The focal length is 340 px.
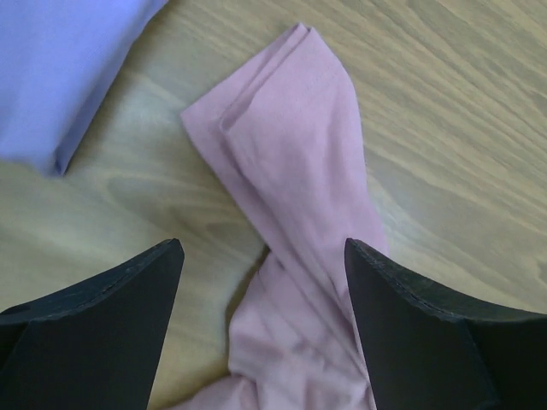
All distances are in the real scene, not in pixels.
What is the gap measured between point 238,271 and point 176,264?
0.061 meters

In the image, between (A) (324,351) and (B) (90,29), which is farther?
(A) (324,351)

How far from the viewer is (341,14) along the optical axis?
0.602 feet

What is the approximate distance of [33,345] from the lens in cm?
5.9

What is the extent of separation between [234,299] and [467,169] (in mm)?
173

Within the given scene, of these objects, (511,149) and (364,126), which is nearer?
(364,126)

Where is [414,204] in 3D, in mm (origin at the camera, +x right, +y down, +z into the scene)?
(90, -3, 216)

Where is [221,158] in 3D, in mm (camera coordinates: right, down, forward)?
(-30, -28, 184)

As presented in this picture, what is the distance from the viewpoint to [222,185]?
18.7 cm

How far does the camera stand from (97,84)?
145mm

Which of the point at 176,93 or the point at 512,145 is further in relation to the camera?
the point at 512,145

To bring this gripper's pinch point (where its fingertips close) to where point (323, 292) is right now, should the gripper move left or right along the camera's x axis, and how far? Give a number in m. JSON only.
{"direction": "right", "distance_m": 0.033}

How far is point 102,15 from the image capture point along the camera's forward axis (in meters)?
0.134

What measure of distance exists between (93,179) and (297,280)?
0.403 feet

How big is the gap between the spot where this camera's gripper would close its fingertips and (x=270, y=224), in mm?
45

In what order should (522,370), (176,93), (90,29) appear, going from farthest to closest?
(176,93) → (90,29) → (522,370)

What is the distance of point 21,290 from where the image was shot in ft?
0.570

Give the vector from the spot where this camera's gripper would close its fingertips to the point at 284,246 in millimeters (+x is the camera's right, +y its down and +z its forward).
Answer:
(11, 5, 44)

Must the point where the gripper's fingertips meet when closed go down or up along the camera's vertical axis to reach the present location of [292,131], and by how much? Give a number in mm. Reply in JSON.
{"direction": "up", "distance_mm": 58}

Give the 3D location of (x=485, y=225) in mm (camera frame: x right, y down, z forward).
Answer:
(147, 11, 232)

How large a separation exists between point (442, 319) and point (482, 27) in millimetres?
215

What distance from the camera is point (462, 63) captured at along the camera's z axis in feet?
0.672

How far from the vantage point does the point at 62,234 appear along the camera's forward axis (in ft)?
0.568

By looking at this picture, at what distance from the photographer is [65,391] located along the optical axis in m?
0.070

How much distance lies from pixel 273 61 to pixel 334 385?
188mm

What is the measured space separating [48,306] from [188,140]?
0.386 ft

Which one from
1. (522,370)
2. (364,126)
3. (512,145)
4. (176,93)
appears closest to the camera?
(522,370)
